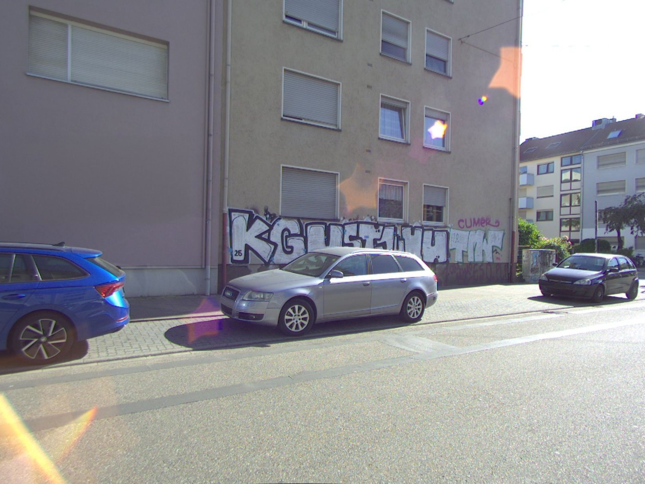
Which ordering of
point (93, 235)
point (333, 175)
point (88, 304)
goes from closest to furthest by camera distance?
point (88, 304)
point (93, 235)
point (333, 175)

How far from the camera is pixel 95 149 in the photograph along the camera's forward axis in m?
9.09

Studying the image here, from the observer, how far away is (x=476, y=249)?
54.3ft

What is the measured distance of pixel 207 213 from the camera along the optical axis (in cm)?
1022

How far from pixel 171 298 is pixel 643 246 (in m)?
47.8

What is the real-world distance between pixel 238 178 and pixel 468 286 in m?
8.97

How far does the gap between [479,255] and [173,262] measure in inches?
480

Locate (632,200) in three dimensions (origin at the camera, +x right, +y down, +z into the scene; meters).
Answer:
(26.22, -3.38, 35.14)

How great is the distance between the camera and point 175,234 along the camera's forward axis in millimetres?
9889

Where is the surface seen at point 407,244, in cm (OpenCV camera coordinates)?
(303, 9, 1444)

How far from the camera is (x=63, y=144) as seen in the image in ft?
28.6

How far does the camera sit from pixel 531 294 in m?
13.1

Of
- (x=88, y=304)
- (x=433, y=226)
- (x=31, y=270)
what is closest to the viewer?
(x=31, y=270)

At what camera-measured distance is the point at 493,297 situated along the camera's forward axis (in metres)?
12.0

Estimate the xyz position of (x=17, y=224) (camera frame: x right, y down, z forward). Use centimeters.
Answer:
(-649, -35, 813)

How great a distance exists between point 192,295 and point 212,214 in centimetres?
213

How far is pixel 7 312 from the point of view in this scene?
4644 mm

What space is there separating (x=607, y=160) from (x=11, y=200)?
172ft

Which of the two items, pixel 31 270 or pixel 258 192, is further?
pixel 258 192

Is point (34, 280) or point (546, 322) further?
point (546, 322)

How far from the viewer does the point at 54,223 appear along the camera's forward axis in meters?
8.51

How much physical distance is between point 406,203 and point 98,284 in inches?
435

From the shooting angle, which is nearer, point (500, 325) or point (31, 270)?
point (31, 270)
